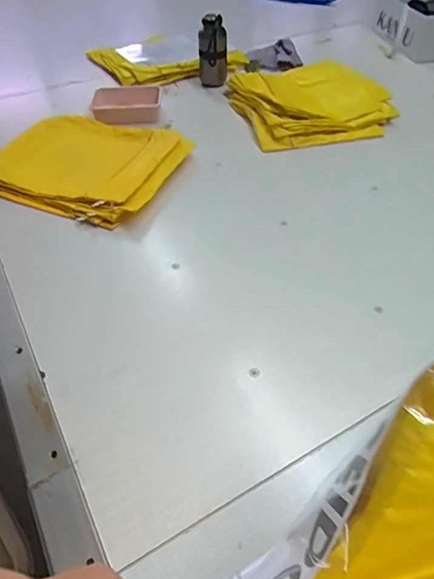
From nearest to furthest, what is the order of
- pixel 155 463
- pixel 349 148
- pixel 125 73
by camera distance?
1. pixel 155 463
2. pixel 349 148
3. pixel 125 73

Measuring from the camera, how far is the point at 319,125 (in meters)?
1.03

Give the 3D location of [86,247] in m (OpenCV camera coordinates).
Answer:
(-0.236, -0.075, 0.804)

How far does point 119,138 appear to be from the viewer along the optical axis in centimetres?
103.6

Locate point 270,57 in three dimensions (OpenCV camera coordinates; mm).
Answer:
(165, -720, 1376)

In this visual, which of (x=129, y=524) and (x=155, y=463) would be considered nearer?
(x=129, y=524)

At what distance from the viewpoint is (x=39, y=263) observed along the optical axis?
81.6cm

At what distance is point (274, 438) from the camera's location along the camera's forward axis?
533 millimetres

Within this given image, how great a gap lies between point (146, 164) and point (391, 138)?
0.58 metres

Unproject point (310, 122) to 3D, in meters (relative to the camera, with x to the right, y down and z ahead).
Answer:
(0.217, -0.388, 1.034)

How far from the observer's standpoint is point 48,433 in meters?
0.54

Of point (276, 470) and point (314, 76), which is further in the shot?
point (314, 76)

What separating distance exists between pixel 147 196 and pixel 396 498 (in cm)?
67.9

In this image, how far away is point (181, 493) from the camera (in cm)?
49.1

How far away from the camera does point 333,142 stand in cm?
102.8

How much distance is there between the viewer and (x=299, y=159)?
972mm

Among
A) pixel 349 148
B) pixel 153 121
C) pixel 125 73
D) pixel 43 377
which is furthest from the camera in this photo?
pixel 125 73

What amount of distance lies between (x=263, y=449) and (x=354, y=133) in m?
0.81

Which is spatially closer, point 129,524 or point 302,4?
point 129,524

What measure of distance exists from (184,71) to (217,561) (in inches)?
49.65

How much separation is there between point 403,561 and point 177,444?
0.31m

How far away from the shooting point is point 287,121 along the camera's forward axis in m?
1.02

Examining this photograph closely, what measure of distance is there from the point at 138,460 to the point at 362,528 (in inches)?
11.82
